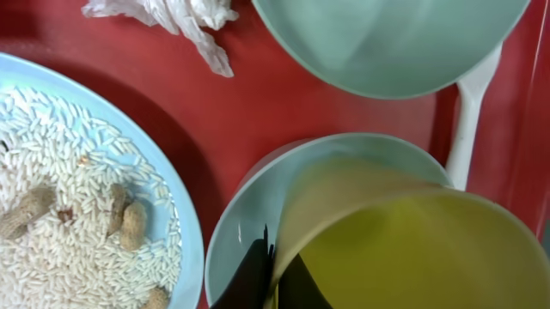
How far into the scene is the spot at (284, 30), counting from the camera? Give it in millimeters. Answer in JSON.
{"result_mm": 134}
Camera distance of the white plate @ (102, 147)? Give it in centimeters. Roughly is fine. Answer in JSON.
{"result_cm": 13}
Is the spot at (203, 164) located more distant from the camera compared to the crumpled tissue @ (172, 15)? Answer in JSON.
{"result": true}
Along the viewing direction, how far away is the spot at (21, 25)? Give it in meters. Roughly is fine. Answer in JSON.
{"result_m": 0.12}
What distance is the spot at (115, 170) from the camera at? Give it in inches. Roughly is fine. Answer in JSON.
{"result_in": 5}
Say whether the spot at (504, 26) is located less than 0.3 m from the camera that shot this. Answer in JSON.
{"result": true}
